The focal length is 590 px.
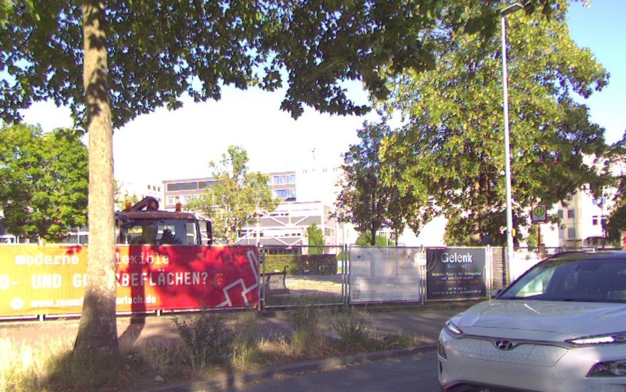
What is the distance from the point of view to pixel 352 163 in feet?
112

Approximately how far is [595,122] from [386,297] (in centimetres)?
1023

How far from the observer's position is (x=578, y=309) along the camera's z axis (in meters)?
5.16

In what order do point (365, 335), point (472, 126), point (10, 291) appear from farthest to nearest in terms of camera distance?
point (472, 126) > point (10, 291) > point (365, 335)

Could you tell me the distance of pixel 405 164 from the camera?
962 inches

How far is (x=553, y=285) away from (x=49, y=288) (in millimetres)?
9298

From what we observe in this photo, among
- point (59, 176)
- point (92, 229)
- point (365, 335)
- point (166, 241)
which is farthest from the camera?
point (59, 176)

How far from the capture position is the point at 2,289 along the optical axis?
36.2 ft

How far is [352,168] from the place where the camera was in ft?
113

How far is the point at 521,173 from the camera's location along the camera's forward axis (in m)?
21.1

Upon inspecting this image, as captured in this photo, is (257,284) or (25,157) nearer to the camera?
(257,284)

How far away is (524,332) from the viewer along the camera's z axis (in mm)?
5054

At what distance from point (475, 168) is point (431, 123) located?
244 cm

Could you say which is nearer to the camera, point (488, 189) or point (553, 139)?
point (553, 139)

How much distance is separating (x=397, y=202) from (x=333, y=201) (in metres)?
8.38

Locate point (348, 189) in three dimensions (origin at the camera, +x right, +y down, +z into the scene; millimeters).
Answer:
(1823, -303, 32871)

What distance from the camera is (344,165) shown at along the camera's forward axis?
34.4m

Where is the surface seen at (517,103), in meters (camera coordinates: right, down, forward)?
(6.64, -2.88, 21.07)

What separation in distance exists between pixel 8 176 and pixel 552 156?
1093 inches

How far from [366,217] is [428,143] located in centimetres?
702

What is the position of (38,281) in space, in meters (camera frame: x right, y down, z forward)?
(-5.67, 1.67, 11.44)

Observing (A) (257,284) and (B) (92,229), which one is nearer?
(B) (92,229)

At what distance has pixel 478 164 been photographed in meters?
22.3
